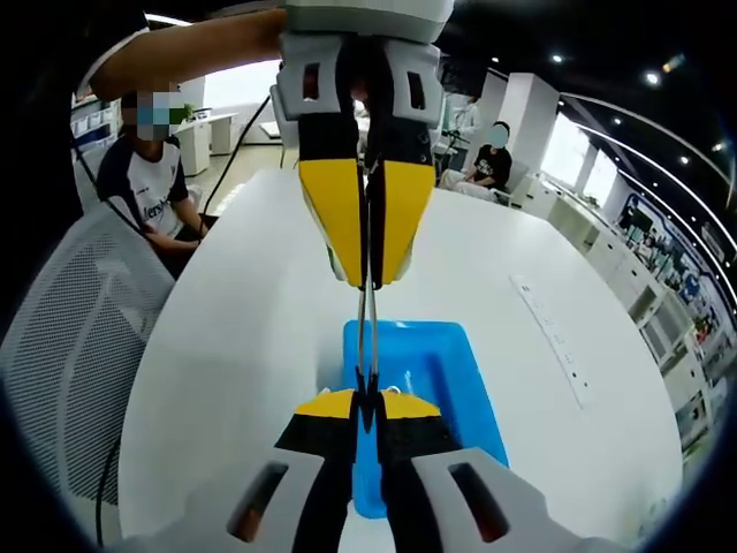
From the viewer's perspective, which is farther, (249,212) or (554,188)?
(554,188)

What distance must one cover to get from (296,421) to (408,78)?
0.152 meters

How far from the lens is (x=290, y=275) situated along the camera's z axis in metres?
0.320

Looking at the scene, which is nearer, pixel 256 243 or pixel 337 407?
pixel 337 407

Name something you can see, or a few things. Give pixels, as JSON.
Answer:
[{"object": "tweezers", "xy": [367, 328]}]

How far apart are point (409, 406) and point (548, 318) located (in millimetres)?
411

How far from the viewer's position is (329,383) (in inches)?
8.67

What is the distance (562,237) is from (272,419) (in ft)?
3.627

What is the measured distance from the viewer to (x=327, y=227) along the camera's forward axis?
0.266ft

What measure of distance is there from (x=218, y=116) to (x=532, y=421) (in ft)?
14.180

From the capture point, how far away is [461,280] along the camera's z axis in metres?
0.387

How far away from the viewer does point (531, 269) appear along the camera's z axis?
479 mm

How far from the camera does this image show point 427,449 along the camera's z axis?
0.060 meters

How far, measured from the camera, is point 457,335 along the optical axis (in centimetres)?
23.4

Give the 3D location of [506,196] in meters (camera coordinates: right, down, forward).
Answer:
(1.210, -0.760, 1.849)

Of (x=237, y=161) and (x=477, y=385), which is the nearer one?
(x=477, y=385)

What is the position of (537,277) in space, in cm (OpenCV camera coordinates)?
(37.5, -0.9, 45.9)

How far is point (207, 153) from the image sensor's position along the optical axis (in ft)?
8.205
